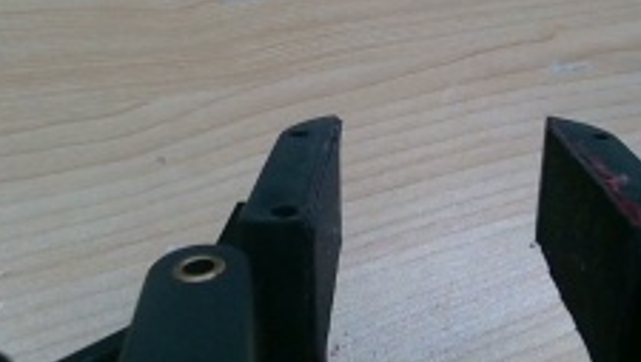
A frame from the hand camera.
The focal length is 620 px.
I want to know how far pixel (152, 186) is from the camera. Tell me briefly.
17.1 cm, roughly.
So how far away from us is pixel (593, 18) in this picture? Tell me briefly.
I'd say 25.1 cm.
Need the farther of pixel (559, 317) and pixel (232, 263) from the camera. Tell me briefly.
Pixel (559, 317) is farther.
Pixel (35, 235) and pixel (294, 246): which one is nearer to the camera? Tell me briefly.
It looks like pixel (294, 246) is nearer.
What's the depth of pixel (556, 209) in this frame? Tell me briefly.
Pixel (556, 209) sits about 9.3 cm away.
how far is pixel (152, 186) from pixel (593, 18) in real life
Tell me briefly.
Close to 19.4 cm.
